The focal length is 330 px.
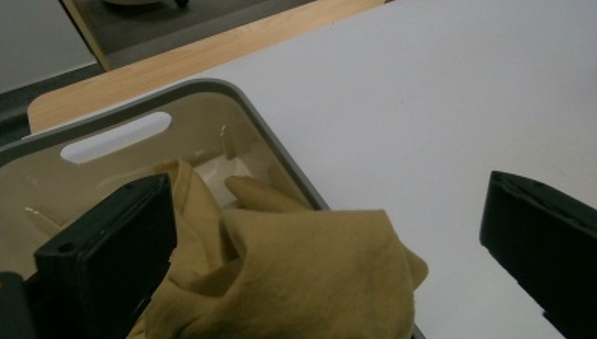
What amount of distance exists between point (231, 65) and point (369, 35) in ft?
0.629

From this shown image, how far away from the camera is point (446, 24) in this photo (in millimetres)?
458

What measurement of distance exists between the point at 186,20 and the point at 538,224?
1.760 metres

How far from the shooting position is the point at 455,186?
306mm

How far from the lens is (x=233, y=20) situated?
1.555 m

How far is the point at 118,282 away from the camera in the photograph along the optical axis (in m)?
0.065

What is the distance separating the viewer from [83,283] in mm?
56

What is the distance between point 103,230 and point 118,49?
1.664 meters

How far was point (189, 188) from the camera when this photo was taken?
0.216m

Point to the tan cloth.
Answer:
[313,279]

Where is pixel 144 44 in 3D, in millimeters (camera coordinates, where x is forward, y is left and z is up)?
(1451, 695, 562)

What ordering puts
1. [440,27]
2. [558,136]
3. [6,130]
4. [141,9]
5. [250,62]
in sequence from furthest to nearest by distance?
[141,9]
[6,130]
[440,27]
[250,62]
[558,136]

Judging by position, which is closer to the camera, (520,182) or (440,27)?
(520,182)

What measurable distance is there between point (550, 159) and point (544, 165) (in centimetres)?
1.1

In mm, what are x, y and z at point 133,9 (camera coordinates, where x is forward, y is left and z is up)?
(1624, 834, 807)

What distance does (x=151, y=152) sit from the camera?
0.922ft

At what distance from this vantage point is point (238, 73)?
0.400 metres

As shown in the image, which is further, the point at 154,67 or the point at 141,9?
the point at 141,9
